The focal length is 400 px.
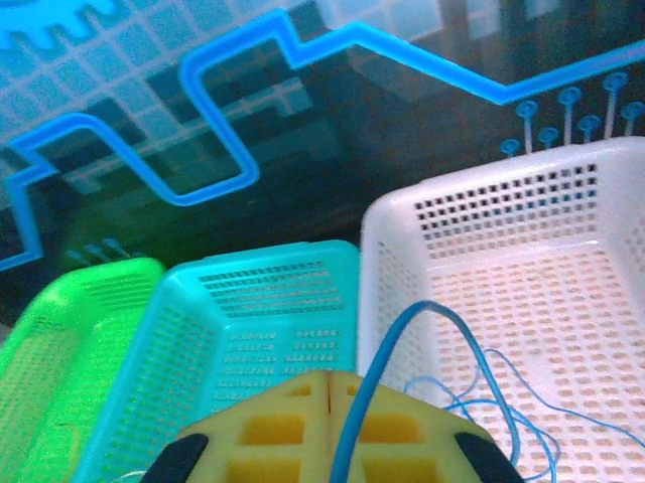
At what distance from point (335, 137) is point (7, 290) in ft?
2.05

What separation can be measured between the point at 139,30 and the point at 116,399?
34.8 cm

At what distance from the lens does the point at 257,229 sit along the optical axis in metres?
0.52

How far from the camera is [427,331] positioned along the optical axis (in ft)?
1.33

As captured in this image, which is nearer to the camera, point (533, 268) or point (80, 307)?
point (533, 268)

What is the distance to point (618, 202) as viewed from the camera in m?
0.36

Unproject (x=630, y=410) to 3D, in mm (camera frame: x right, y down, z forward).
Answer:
(238, 128, 304)

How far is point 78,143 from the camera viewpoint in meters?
0.42

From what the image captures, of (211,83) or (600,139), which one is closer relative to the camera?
(211,83)

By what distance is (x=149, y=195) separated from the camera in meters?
0.48

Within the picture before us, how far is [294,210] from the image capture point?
1.611 feet

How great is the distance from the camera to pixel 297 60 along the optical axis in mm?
345

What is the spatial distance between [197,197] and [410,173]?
25.4cm

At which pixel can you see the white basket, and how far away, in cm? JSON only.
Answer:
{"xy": [524, 196], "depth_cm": 37.8}

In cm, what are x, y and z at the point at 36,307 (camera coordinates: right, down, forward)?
(-42.5, 9.2, 57.7)

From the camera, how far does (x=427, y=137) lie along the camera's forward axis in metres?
0.40

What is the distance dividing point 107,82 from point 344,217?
289 mm

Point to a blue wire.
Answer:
[423,305]
